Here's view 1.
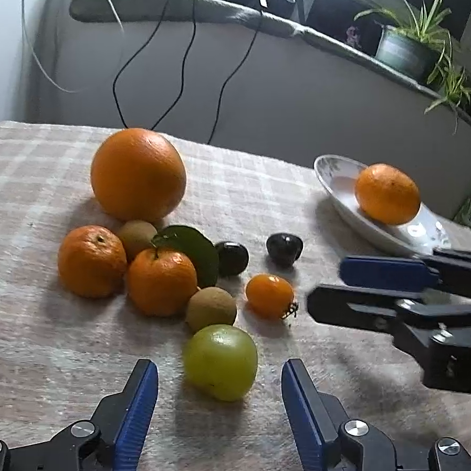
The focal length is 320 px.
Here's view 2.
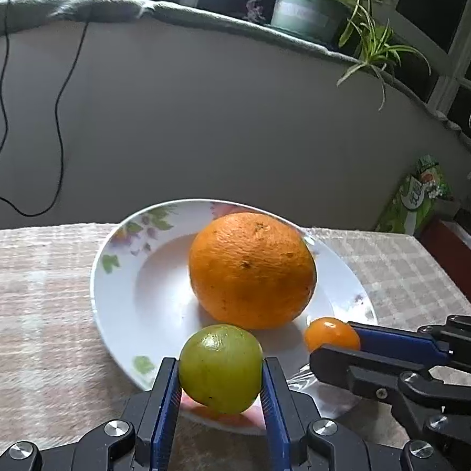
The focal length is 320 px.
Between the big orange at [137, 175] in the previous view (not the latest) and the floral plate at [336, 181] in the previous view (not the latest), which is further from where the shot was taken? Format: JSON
{"value": "floral plate"}
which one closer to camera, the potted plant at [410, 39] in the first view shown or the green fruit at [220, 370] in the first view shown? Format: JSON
{"value": "green fruit"}
